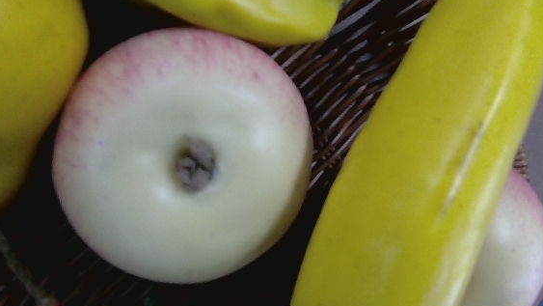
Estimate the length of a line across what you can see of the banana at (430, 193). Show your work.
Actual size ≈ 3.8 cm
Endpoints: (345, 163), (491, 216)
Size in the image = √((491 − 345)² + (216 − 163)²) = 155 px
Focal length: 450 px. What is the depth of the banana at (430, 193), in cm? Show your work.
Distance = focal length × actual size / size in the image = 450 × 3.8 / 155 = 11.0 cm
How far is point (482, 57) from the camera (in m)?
0.109
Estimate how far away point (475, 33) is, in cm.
11.2
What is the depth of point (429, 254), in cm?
10.1
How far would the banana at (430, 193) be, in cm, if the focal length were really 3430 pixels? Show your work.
Distance = focal length × actual size / size in the image = 3430 × 3.8 / 155 = 84.1 cm
